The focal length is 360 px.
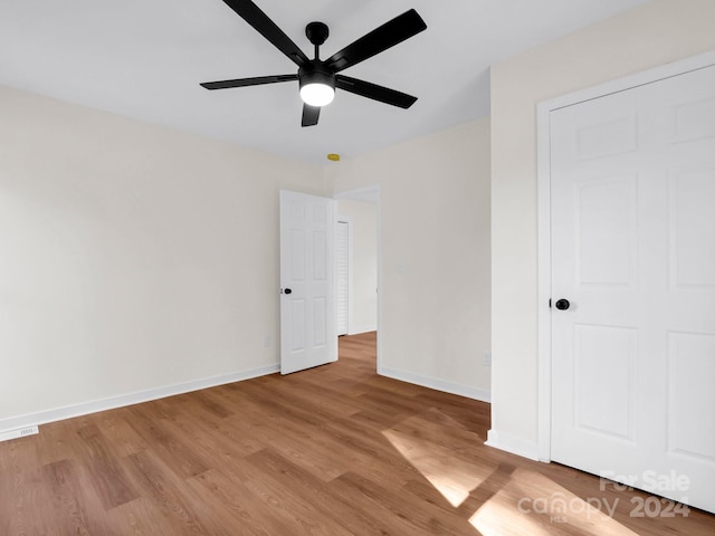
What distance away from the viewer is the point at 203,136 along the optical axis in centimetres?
374

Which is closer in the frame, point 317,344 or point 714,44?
point 714,44

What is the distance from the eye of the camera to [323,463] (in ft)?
7.38

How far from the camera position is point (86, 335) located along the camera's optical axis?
3.05 meters

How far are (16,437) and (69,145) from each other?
7.41 ft

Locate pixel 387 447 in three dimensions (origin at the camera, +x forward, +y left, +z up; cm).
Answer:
(245, -20, -121)

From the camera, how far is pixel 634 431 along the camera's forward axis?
6.40 feet

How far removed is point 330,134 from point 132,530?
3357 mm

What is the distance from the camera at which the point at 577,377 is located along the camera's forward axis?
7.00ft

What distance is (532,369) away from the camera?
2305 mm

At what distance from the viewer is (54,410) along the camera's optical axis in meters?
2.90

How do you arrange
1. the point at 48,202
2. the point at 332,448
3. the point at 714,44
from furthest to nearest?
the point at 48,202, the point at 332,448, the point at 714,44

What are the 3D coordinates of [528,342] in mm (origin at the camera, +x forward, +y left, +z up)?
(2322, -1092, -473)

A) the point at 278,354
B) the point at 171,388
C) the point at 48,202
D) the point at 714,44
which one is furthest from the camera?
the point at 278,354

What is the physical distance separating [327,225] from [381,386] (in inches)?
82.6

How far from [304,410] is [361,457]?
36.4 inches

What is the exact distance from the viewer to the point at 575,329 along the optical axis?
7.02ft

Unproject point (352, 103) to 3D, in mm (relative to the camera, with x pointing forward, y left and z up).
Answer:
(3012, 42, 1361)

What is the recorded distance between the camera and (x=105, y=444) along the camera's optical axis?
8.27 ft

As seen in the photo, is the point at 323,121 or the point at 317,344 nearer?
the point at 323,121

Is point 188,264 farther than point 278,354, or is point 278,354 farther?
point 278,354

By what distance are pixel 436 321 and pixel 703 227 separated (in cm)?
226

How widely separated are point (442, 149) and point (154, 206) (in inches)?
112
